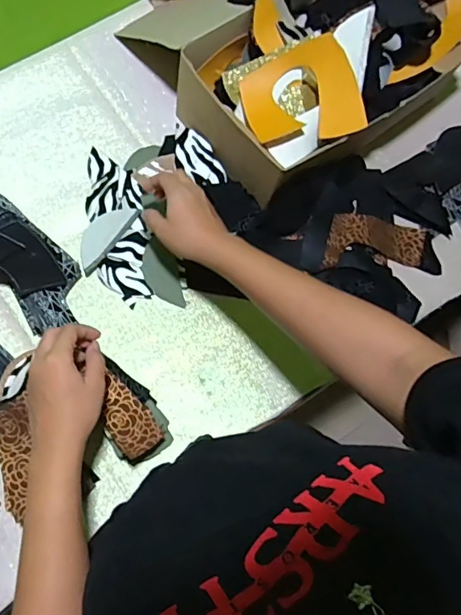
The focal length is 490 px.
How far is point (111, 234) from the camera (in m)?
0.616
